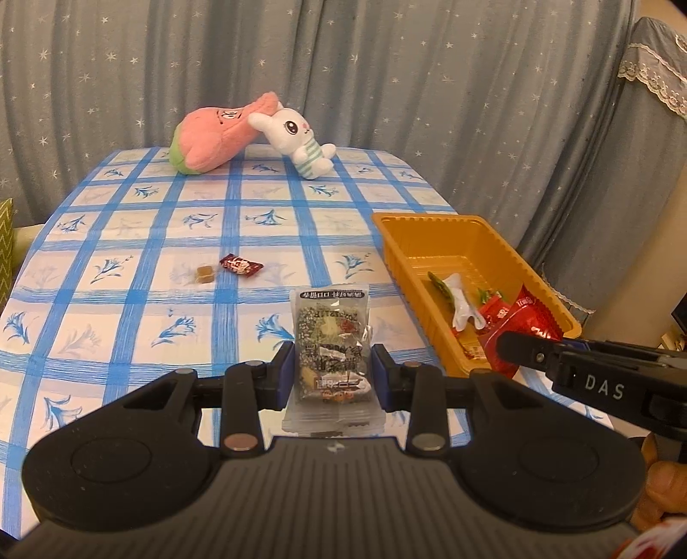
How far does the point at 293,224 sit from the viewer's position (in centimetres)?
50.8

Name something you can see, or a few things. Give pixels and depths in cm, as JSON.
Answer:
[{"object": "white rabbit plush", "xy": [296, 137], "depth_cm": 57.3}, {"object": "tray", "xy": [490, 240], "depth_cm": 48.0}, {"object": "brown toffee", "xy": [204, 273], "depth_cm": 38.3}, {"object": "pink plush", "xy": [214, 137], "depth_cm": 54.0}, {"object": "blue checked tablecloth", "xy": [129, 240], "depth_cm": 41.5}, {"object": "small red sweet", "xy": [240, 264], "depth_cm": 39.9}]

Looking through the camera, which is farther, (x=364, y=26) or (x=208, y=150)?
(x=364, y=26)

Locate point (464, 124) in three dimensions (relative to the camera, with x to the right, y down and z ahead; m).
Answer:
(0.434, -0.495, 0.931)

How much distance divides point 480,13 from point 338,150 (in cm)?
62.9

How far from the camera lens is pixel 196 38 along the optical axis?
1.953 feet

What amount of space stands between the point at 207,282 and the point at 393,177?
521 millimetres

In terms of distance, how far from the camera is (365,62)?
0.752 meters

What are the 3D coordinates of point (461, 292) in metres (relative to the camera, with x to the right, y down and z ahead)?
(0.171, 0.026, 0.410)

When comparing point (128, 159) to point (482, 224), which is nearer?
point (482, 224)

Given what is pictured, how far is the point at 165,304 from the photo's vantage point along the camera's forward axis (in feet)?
1.131

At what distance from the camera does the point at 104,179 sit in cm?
54.7

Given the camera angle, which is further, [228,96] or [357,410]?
[228,96]

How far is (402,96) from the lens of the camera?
0.842 meters

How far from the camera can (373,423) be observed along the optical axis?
0.140 metres

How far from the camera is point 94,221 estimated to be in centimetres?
43.2

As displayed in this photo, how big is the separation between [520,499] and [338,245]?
46.0cm

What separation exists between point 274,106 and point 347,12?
0.368m
